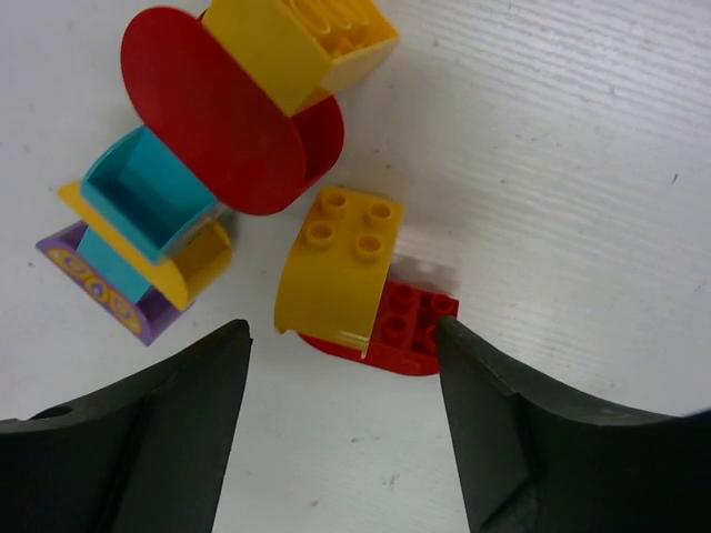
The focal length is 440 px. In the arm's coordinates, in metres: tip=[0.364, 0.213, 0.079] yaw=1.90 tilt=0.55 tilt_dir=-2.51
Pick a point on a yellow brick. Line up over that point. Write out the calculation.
Yellow brick: pixel (331, 283)
Where the gripper would land: (342, 326)
Gap right in the image ~ -0.002 m
Gap up in the image ~ 0.018 m
Image right, in the arm's axes = (cos(yaw), sin(yaw)) = (cos(1.90), sin(1.90)) = (-0.323, 0.946)
Image up, in the arm's axes = (-sin(yaw), cos(yaw)) = (-0.946, -0.323)
Move = gap right * image right + gap up * image up = -0.002 * (-0.323, 0.946) + 0.018 * (-0.946, -0.323) = (-0.016, -0.008) m
Goal = tip + move = (0.364, 0.213) + (-0.016, -0.008) = (0.348, 0.205) m
Length of the move = sqrt((-0.016)**2 + (-0.008)**2) = 0.018 m
Lined up before moving (within 0.02 m)? 0.018 < 0.02, so yes
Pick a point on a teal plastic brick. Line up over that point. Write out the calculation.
Teal plastic brick: pixel (139, 185)
Where the gripper would land: (342, 326)
Gap right in the image ~ -0.062 m
Gap up in the image ~ 0.049 m
Image right, in the arm's axes = (cos(yaw), sin(yaw)) = (cos(1.90), sin(1.90)) = (-0.323, 0.946)
Image up, in the arm's axes = (-sin(yaw), cos(yaw)) = (-0.946, -0.323)
Move = gap right * image right + gap up * image up = -0.062 * (-0.323, 0.946) + 0.049 * (-0.946, -0.323) = (-0.026, -0.074) m
Goal = tip + move = (0.364, 0.213) + (-0.026, -0.074) = (0.338, 0.139) m
Length of the move = sqrt((-0.026)**2 + (-0.074)**2) = 0.078 m
Lined up before moving (within 0.02 m)? 0.078 >= 0.02, so no
